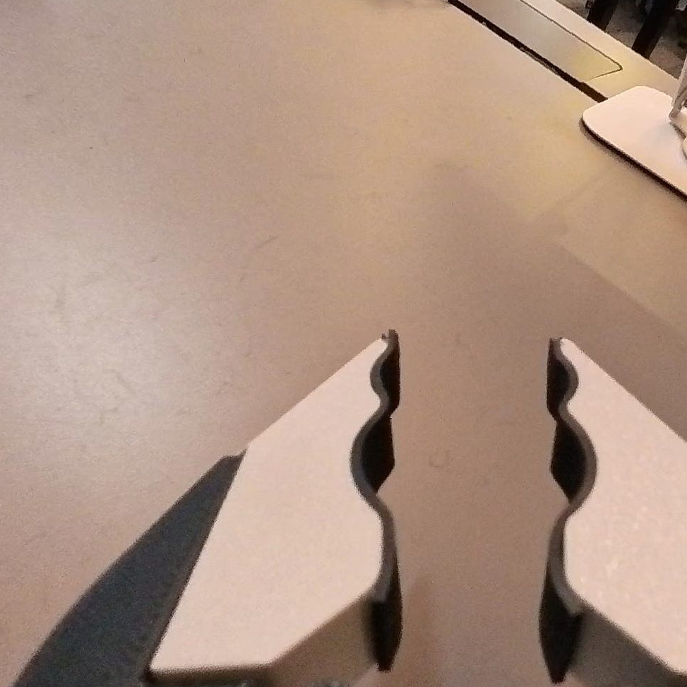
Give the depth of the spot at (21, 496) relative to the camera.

175 millimetres.

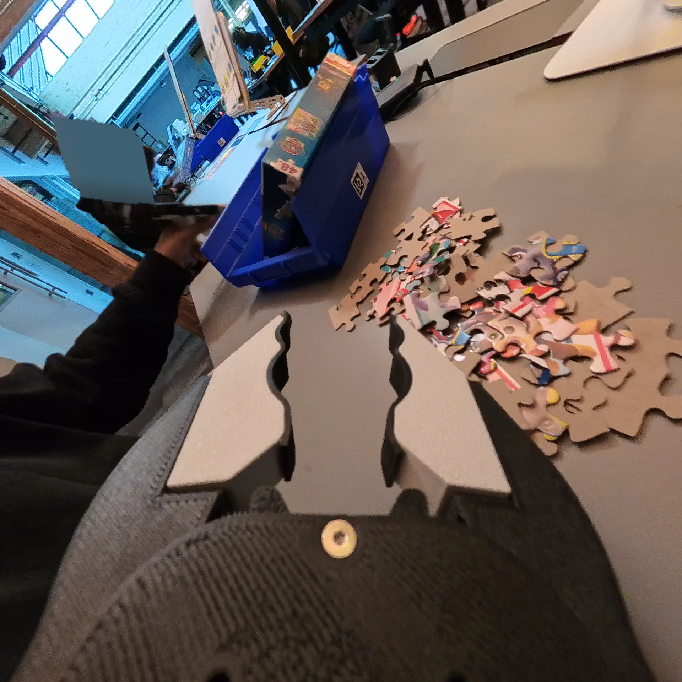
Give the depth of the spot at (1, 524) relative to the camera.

221 millimetres.

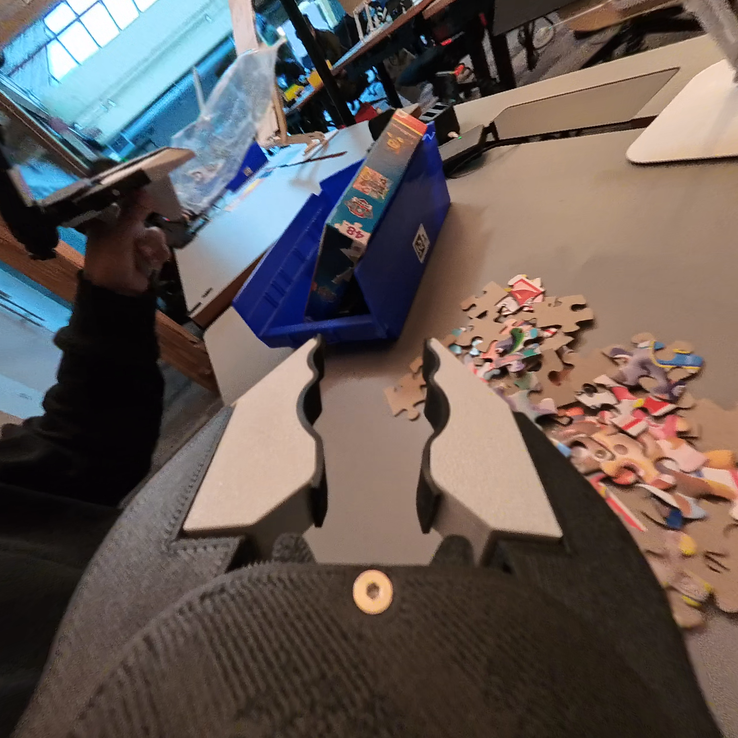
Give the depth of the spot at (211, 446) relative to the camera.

80 millimetres.

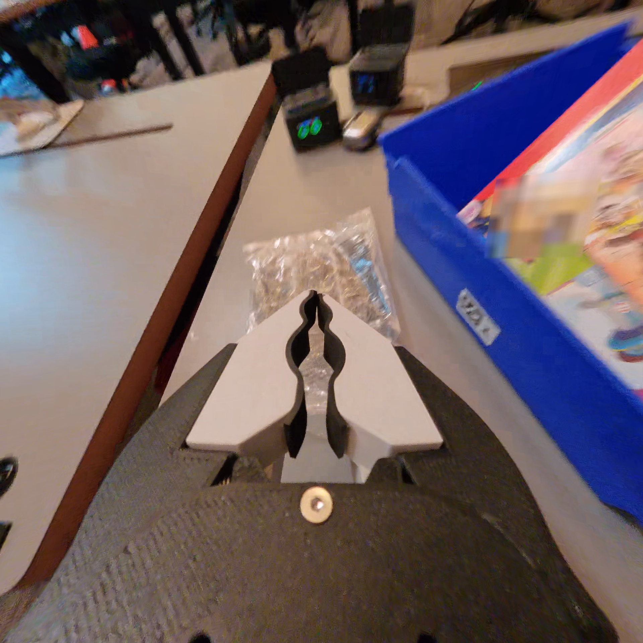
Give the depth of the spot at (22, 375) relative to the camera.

282 millimetres.

